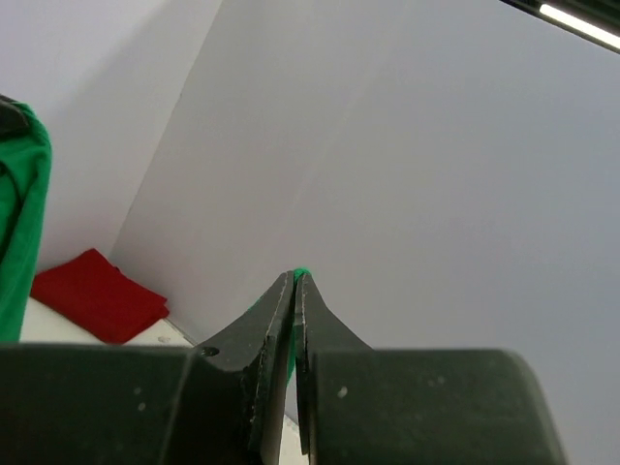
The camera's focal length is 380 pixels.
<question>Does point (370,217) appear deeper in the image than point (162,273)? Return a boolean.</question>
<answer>False</answer>
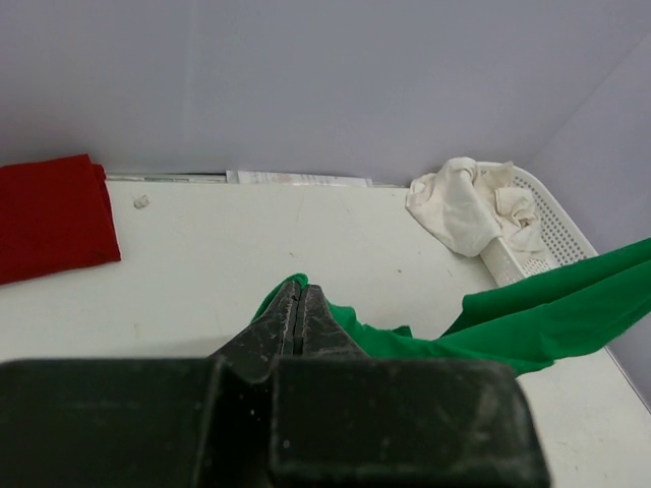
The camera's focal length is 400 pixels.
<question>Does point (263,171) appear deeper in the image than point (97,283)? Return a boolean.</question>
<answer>True</answer>
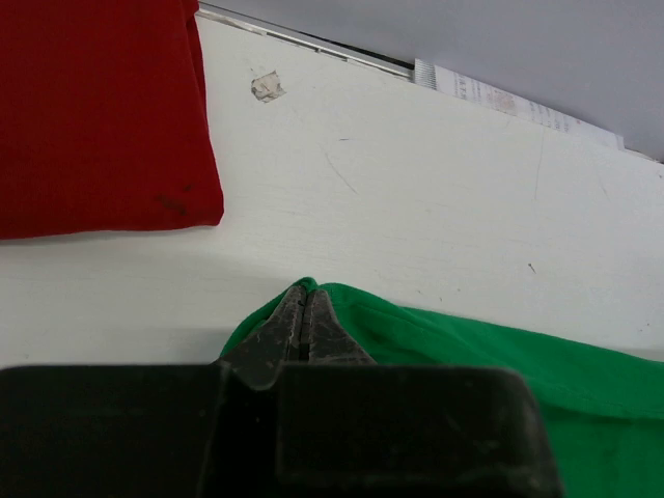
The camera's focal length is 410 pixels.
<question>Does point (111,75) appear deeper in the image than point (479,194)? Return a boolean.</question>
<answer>False</answer>
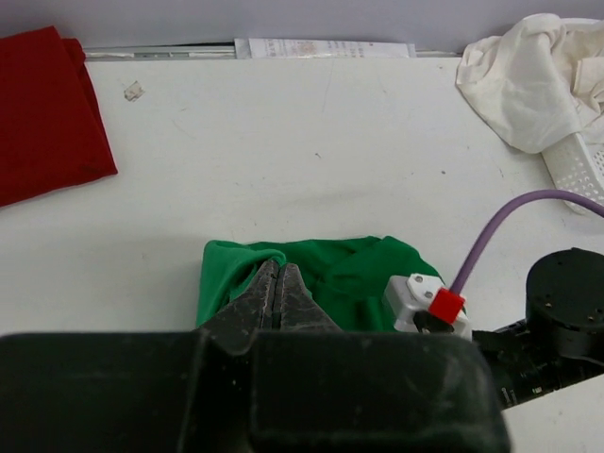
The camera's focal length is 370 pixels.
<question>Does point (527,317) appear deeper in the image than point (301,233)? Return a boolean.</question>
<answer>False</answer>
